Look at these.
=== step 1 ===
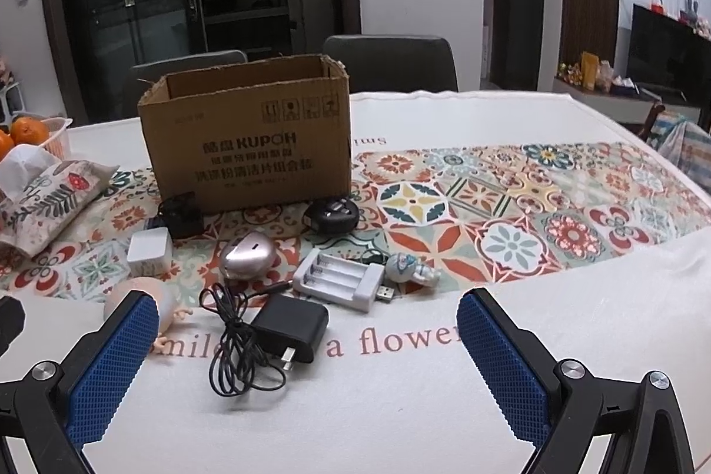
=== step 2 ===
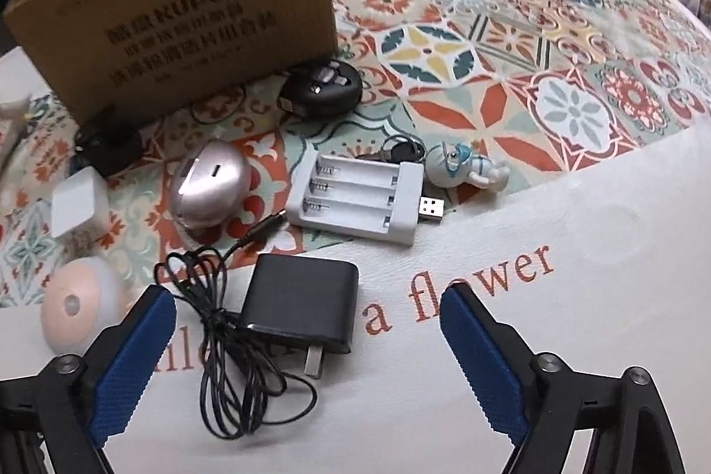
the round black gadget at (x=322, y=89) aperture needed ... 2.3 inches
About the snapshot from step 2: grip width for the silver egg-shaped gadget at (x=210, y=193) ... 2.2 inches
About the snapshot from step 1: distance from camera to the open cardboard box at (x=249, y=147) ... 15.2 inches
